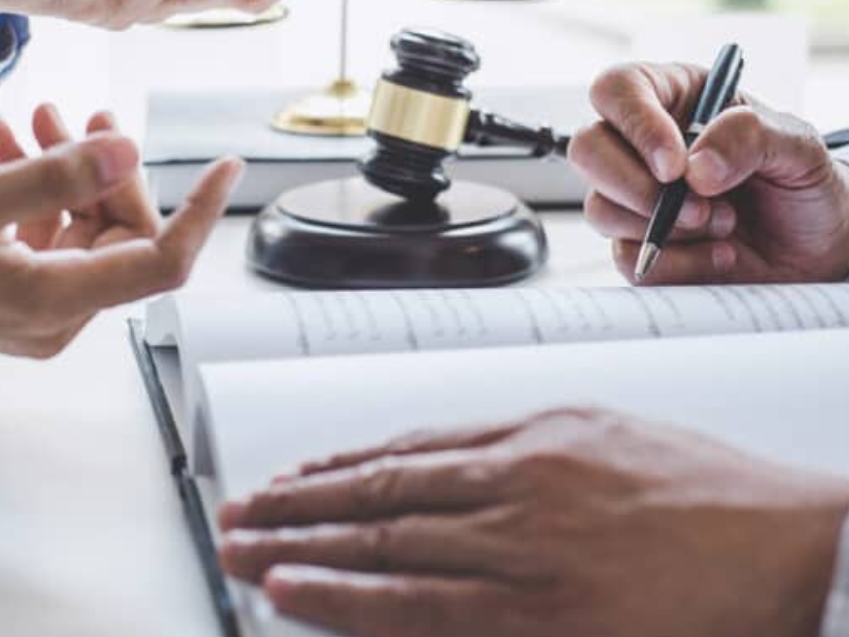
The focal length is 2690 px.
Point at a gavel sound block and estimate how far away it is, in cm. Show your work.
Pixel: (411, 190)
Opposite edges: (290, 284), (503, 118)
Size in the image = sqrt((503 - 290)^2 + (284 - 118)^2) = 270 px
True size: about 10.4 cm
Depth = focal length * true size / size in the image = 2690 * 10.4 / 270 = 103.6 cm
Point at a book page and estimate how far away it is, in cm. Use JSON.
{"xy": [538, 317], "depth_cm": 89.8}
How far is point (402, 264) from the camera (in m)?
1.027
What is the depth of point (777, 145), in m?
0.976
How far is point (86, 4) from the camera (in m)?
1.012
